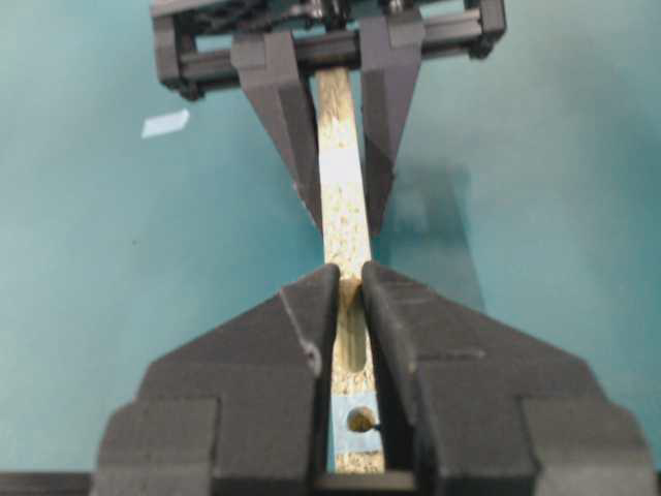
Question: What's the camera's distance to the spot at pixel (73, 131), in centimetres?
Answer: Approx. 40.1 centimetres

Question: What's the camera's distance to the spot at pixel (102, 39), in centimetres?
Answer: Approx. 49.2 centimetres

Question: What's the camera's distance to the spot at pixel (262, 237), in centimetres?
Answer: Approx. 30.8 centimetres

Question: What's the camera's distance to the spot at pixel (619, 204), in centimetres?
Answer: Approx. 28.7 centimetres

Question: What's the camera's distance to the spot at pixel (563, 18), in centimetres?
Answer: Approx. 41.8 centimetres

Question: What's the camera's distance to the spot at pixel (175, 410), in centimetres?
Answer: Approx. 8.0 centimetres

